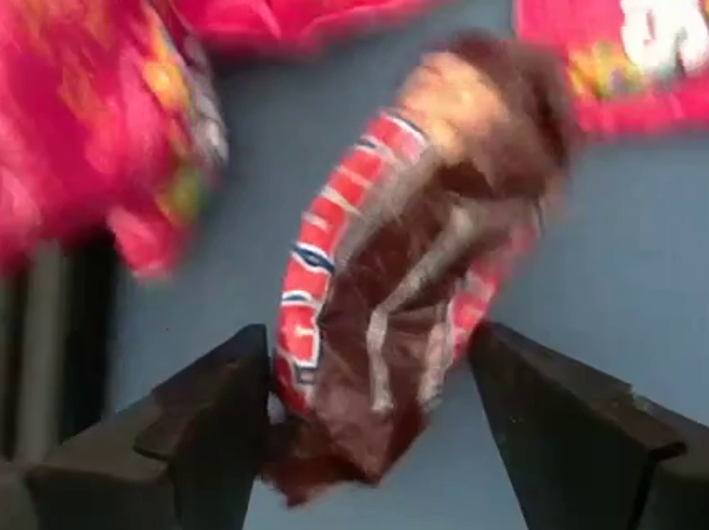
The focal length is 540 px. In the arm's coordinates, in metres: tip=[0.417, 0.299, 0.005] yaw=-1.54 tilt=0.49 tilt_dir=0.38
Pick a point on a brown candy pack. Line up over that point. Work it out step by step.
Brown candy pack: pixel (420, 218)
Where the gripper would land: (381, 356)
Error right in the picture ≈ 0.009 m
Error up in the picture ≈ 0.024 m
Picture right, in the arm's axes = (cos(yaw), sin(yaw)) = (cos(-1.54), sin(-1.54)) = (0.031, -1.000)
Picture up, in the arm's axes = (-sin(yaw), cos(yaw)) = (1.000, 0.031)
Move = error right × picture right + error up × picture up = 0.009 × (0.031, -1.000) + 0.024 × (1.000, 0.031) = (0.024, -0.008) m
Target = tip + move = (0.417, 0.299) + (0.024, -0.008) = (0.441, 0.291) m
Length of the move = √(0.024² + (-0.008)²) = 0.025 m
Lined up before the move (within 0.02 m)? 0.025 ≥ 0.02, so no
